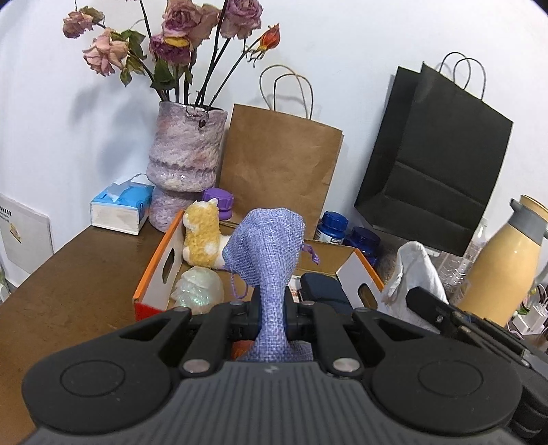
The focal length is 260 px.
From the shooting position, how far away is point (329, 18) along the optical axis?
14.54 inches

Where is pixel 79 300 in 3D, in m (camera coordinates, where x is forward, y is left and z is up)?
(0.249, 0.247, -0.093)

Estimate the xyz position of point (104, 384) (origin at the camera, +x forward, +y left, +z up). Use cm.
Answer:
(4.2, 4.0, -3.7)

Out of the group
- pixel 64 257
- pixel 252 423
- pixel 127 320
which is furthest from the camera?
pixel 64 257

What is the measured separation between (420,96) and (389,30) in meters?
0.18

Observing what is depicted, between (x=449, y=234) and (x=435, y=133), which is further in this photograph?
(x=449, y=234)

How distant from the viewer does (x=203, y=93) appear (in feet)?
1.11

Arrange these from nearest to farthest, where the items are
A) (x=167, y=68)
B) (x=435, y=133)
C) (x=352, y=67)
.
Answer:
1. (x=167, y=68)
2. (x=435, y=133)
3. (x=352, y=67)

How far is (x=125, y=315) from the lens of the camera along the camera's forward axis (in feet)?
0.87

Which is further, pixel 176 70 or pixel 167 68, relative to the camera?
pixel 167 68

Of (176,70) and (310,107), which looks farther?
(310,107)

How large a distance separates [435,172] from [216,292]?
0.41 metres

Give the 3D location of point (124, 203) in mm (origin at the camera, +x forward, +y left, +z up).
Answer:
(393, 259, 44)

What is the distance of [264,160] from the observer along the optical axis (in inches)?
17.20

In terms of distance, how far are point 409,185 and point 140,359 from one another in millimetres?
454

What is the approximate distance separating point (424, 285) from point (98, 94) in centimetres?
69.7

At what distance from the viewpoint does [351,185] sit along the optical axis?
520mm

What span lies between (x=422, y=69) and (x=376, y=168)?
21.5cm

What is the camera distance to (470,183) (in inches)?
15.10

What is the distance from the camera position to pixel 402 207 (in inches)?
16.25

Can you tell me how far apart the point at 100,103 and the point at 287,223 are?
59.0 cm

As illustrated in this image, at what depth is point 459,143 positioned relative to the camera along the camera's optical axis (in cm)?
36.2

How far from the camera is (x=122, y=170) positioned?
20.52 inches
